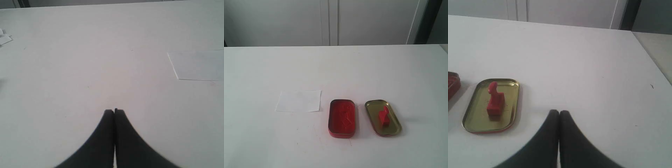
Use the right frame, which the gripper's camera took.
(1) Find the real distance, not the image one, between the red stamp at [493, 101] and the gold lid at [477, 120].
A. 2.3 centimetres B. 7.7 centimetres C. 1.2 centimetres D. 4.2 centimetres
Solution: D
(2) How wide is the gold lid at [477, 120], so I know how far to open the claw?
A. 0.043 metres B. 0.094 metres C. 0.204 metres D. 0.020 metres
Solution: B
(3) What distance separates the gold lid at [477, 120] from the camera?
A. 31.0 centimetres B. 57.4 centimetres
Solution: A
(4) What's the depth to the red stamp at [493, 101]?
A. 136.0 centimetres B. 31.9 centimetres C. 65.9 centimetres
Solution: B
